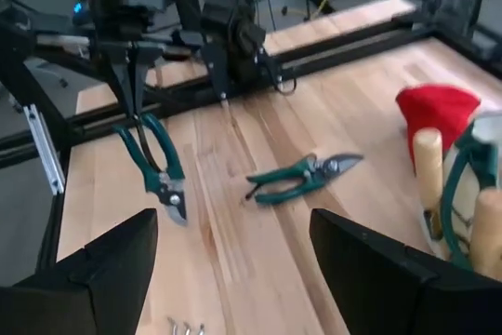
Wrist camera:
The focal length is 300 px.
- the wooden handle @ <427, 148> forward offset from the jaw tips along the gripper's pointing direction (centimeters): 10.8
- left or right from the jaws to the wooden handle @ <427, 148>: right
